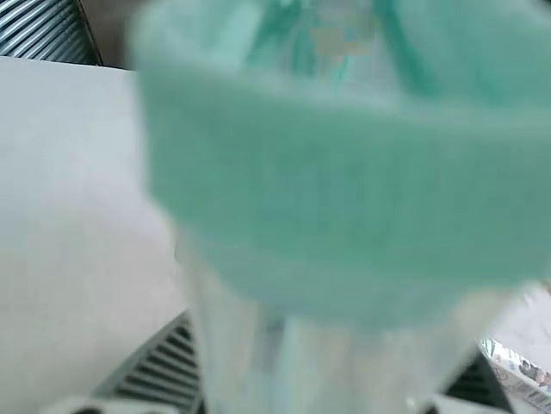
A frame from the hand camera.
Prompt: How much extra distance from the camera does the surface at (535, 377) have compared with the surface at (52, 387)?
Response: Roughly 0.036 m.

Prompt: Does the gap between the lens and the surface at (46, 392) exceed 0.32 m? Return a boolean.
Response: False

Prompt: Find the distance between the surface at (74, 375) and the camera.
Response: Roughly 0.195 m.

